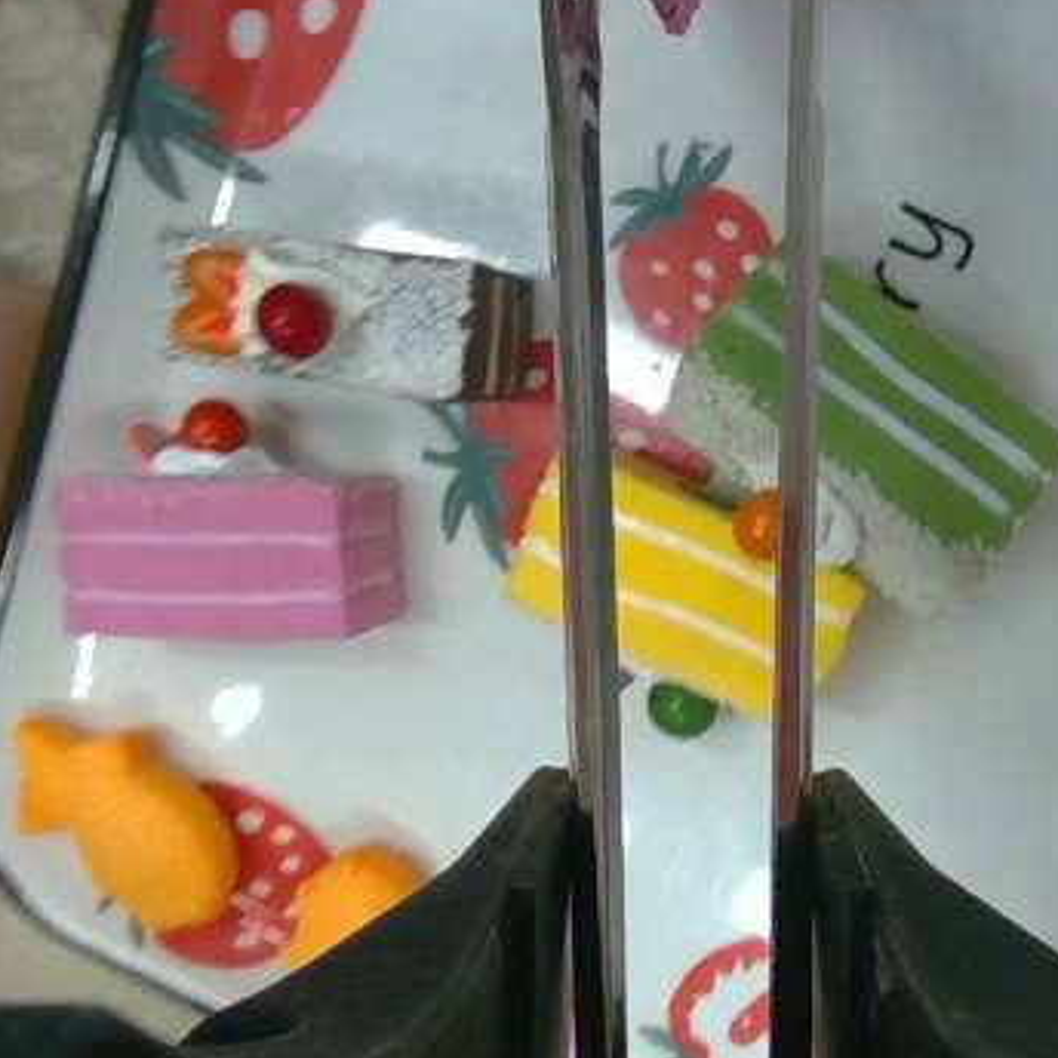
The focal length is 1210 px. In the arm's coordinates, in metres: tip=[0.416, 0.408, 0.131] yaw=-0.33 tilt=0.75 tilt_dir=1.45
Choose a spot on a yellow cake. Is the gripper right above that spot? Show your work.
Yellow cake: pixel (693, 588)
Spot straight below the gripper: (781, 679)
Gap right in the image ≈ -0.016 m
Gap up in the image ≈ 0.017 m
Image right, in the arm's axes = (cos(yaw), sin(yaw)) = (cos(-0.33), sin(-0.33)) = (0.946, -0.324)
Image up, in the arm's axes = (-sin(yaw), cos(yaw)) = (0.324, 0.946)
Move = gap right * image right + gap up * image up = -0.016 * (0.946, -0.324) + 0.017 * (0.324, 0.946) = (-0.010, 0.021) m
Target = tip + move = (0.416, 0.408) + (-0.010, 0.021) = (0.406, 0.429) m
Length of the move = sqrt((-0.010)^2 + 0.021^2) = 0.023 m
Lined up (within 0.02 m)? 0.023 >= 0.02, so no
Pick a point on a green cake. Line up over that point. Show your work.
Green cake: pixel (939, 462)
Spot straight below the gripper: (781, 679)
Gap right in the image ≈ 0.029 m
Gap up in the image ≈ 0.039 m
Image right, in the arm's axes = (cos(yaw), sin(yaw)) = (cos(-0.33), sin(-0.33)) = (0.946, -0.324)
Image up, in the arm's axes = (-sin(yaw), cos(yaw)) = (0.324, 0.946)
Move = gap right * image right + gap up * image up = 0.029 * (0.946, -0.324) + 0.039 * (0.324, 0.946) = (0.040, 0.027) m
Target = tip + move = (0.416, 0.408) + (0.040, 0.027) = (0.456, 0.435) m
Length of the move = sqrt(0.040^2 + 0.027^2) = 0.048 m
Lined up before moving (within 0.02 m)? 0.048 >= 0.02, so no
